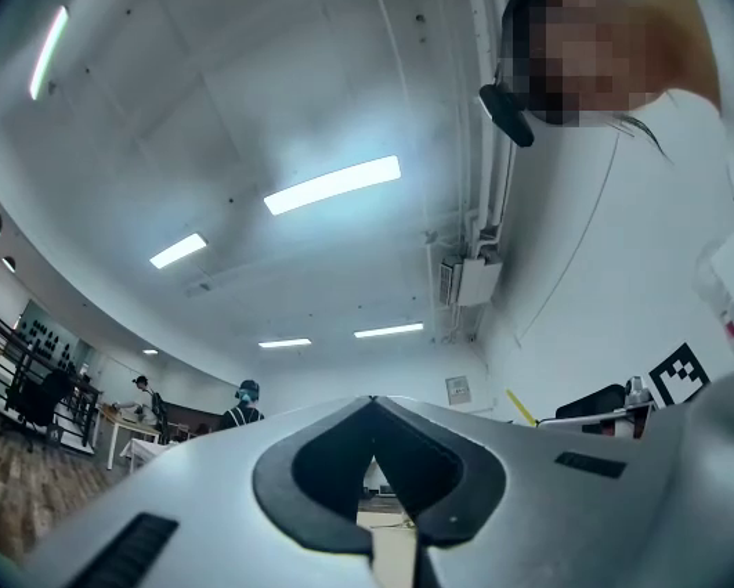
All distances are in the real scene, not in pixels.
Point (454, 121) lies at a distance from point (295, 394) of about 6.31 m.
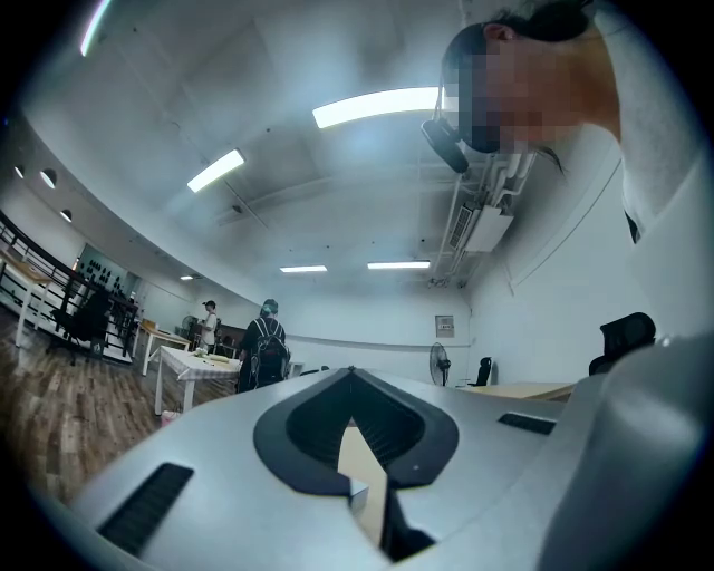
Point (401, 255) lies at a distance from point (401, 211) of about 1.37 m.
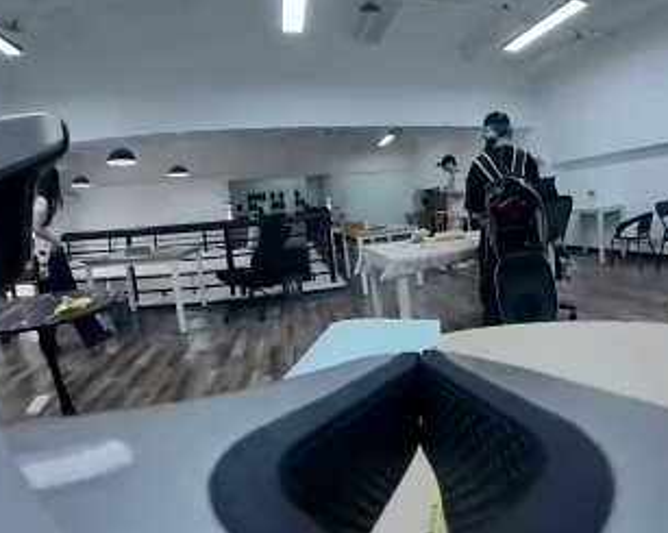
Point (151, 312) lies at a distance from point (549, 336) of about 4.23 m.
